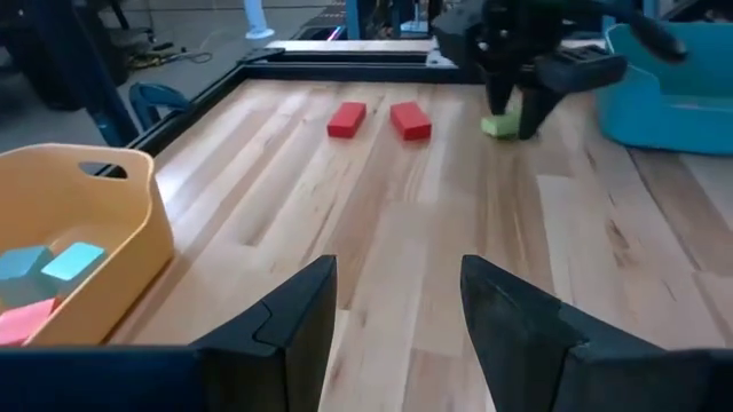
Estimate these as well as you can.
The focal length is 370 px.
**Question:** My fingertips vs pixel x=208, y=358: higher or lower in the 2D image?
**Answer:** higher

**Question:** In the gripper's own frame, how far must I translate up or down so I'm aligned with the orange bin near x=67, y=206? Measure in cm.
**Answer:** down 4.9

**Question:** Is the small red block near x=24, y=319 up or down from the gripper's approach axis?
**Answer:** down

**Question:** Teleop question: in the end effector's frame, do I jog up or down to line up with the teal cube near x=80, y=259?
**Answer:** down

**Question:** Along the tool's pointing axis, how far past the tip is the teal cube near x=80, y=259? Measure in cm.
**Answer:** 13.1

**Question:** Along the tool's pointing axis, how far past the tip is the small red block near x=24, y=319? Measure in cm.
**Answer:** 8.2

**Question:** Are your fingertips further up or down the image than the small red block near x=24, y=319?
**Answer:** up

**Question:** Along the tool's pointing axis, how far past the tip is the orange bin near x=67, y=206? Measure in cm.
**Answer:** 19.6

